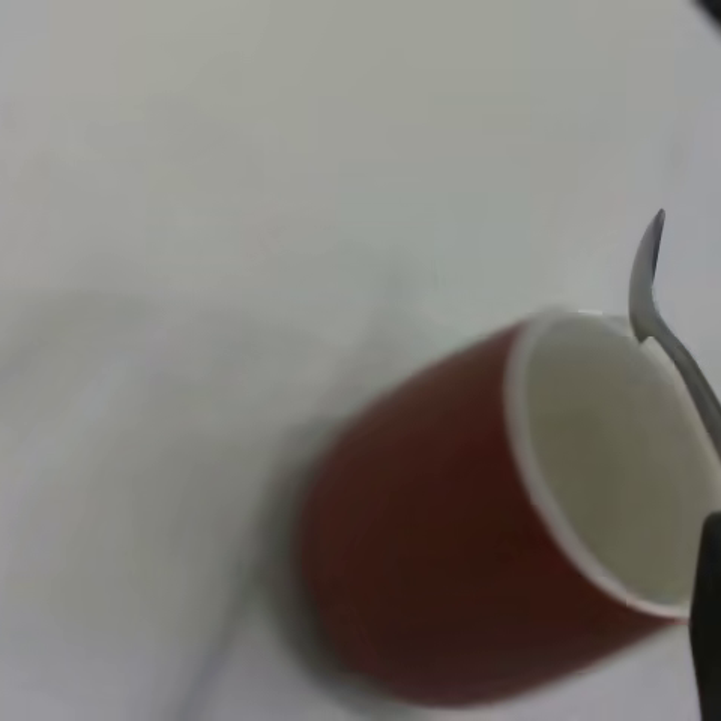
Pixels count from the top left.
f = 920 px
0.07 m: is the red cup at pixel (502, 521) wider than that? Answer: Yes.
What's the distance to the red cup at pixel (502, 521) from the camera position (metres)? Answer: 0.197 m.
